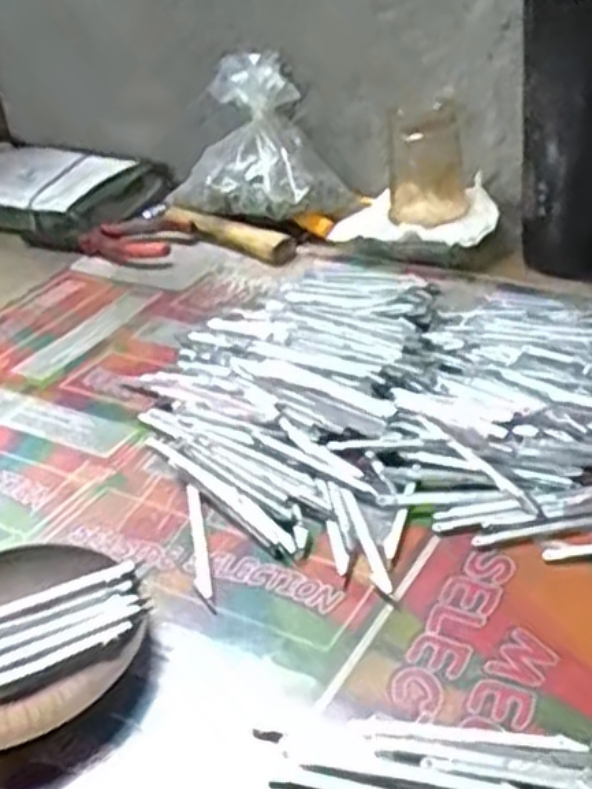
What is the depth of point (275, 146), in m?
0.721
